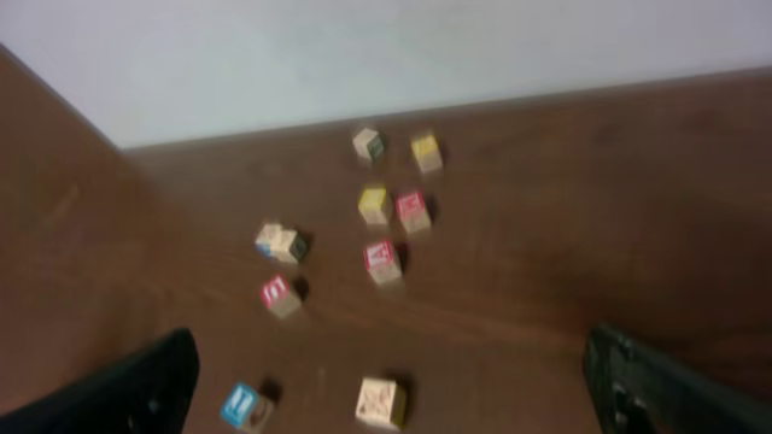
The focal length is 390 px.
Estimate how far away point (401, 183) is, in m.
0.51
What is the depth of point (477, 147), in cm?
49.7
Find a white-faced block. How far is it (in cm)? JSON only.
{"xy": [381, 402], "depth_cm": 31.0}
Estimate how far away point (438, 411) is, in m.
0.32
